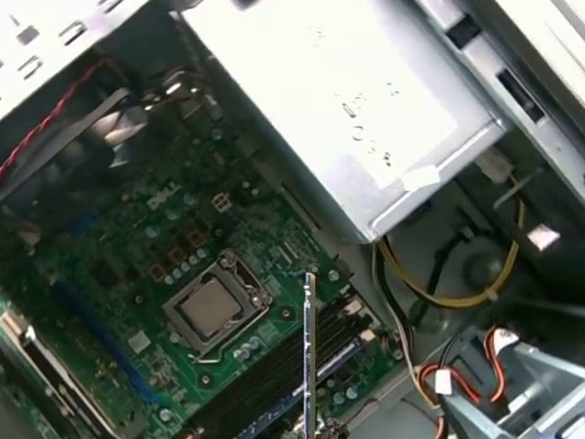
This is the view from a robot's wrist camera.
**How much farther from the viewer is the surface at (289, 419) than the surface at (37, 89)?
(A) 50.6 cm
(B) 25.5 cm
(C) 12.9 cm
(D) 6.5 cm**
(C)

**From the camera's point of view, which is nearer: the surface at (22, 170) or the surface at (457, 233)?
(A) the surface at (22, 170)
(B) the surface at (457, 233)**
(A)

**How much further away from here is the surface at (256, 353) than the surface at (304, 94)?
(A) 2.1 cm
(B) 3.8 cm
(C) 7.0 cm
(D) 13.0 cm**
(D)

**More than 80 cm between the camera and the surface at (355, 340)?
(A) No
(B) Yes**
(A)

**Could you work out the distance between the surface at (457, 233) and the surface at (22, 170)?
(A) 28.8 cm
(B) 18.5 cm**
(A)

